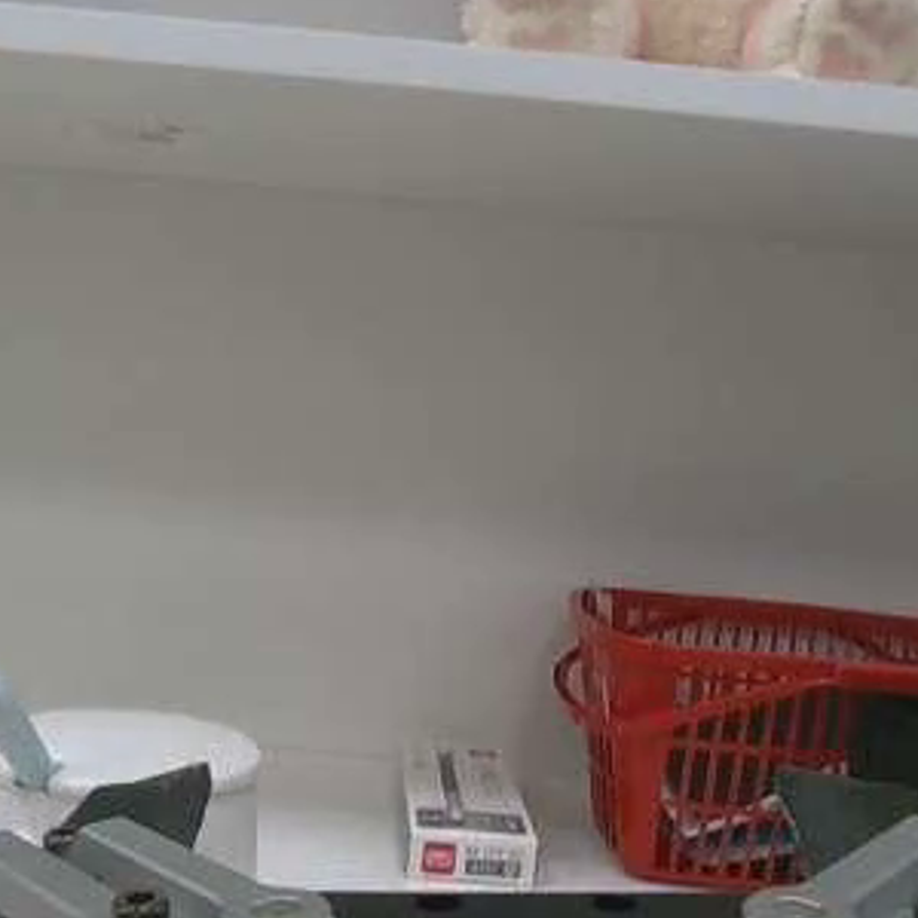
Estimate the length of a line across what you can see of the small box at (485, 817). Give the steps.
Real size ≈ 5.9 cm
Opposite edges: (408, 817), (530, 817)
Size in the image = 530 − 408 = 122 px
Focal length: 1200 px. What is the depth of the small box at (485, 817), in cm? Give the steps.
Distance from the camera = focal length × real size / size in the image = 1200 × 5.9 / 122 = 58.0 cm
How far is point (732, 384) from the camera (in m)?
0.695
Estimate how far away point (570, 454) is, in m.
0.699
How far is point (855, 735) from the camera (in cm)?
49.2
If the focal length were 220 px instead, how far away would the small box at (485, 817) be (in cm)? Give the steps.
Distance from the camera = focal length × real size / size in the image = 220 × 5.9 / 122 = 10.6 cm
